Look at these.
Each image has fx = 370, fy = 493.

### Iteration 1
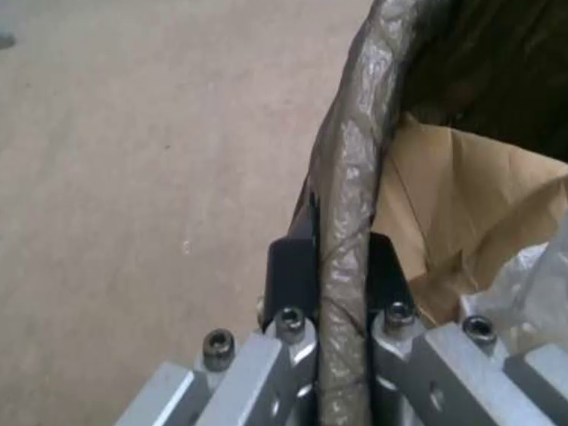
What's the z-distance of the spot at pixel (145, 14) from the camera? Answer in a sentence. The depth is 128.0cm.
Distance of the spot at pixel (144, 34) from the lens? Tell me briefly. 119.5cm.
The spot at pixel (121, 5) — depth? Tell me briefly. About 133.5cm from the camera.

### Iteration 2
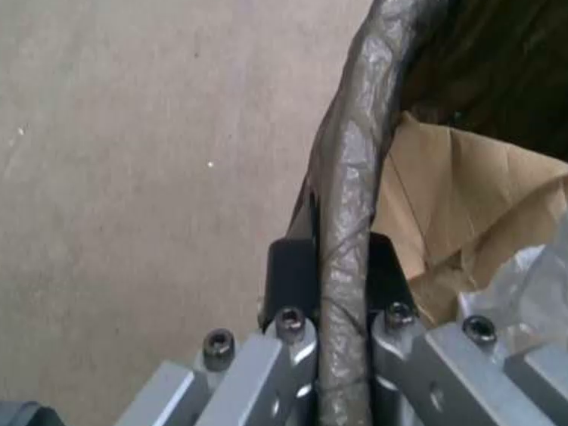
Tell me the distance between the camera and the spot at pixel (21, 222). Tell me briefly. Around 63.0cm.
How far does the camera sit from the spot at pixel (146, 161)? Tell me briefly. 68.8cm.
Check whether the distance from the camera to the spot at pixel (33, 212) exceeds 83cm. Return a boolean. False
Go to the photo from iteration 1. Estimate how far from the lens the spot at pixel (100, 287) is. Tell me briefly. Roughly 66.9cm.

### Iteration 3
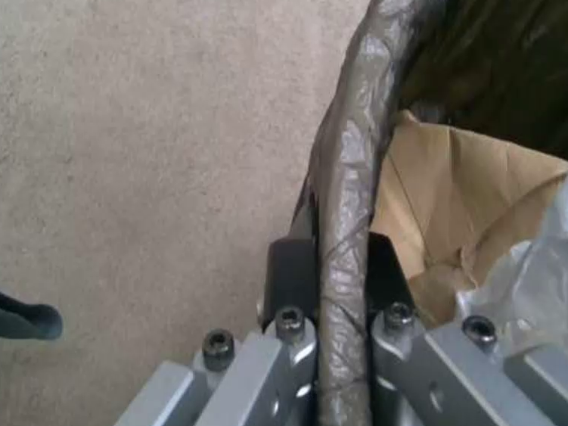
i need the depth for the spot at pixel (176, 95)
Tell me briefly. 45.9cm, roughly.
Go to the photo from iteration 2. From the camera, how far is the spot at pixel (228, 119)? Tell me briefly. 73.5cm.
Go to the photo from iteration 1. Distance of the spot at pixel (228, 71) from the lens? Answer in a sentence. That's 103.8cm.
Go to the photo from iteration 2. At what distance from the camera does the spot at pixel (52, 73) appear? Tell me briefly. 81.3cm from the camera.
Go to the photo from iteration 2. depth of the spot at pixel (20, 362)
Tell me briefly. Maybe 52.0cm.
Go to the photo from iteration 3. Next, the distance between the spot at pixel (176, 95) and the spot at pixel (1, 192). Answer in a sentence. The distance is about 20.9cm.
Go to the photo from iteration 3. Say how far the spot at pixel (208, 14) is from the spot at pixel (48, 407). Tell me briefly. Roughly 39.1cm.
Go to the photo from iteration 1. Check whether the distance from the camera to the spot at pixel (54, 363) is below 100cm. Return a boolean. True
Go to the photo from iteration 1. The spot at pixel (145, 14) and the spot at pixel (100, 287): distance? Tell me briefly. Approximately 87.8cm.
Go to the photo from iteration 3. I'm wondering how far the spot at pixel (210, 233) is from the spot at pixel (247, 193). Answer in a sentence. My estimate is 5.3cm.
